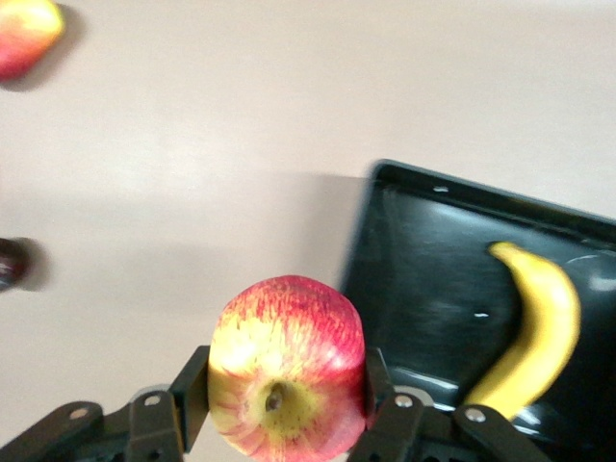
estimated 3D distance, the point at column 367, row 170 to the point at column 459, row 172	9.4 centimetres
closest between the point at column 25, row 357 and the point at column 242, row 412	the point at column 242, row 412
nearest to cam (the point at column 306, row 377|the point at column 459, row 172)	the point at column 306, row 377
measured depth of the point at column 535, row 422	39.8 centimetres
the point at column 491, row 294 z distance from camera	38.7 centimetres
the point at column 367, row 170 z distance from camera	38.5 centimetres
